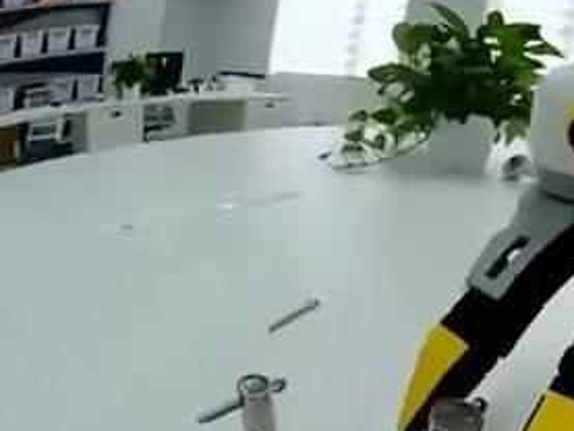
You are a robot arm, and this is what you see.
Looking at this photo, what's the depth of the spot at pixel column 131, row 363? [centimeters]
26.3 centimetres

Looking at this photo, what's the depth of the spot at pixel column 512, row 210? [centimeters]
62.1 centimetres

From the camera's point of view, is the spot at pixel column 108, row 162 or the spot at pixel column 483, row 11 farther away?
the spot at pixel column 483, row 11

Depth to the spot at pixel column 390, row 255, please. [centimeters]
42.8 centimetres

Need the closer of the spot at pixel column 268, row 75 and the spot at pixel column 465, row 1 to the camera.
the spot at pixel column 465, row 1

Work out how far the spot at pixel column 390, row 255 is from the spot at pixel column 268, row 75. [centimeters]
417.4 centimetres

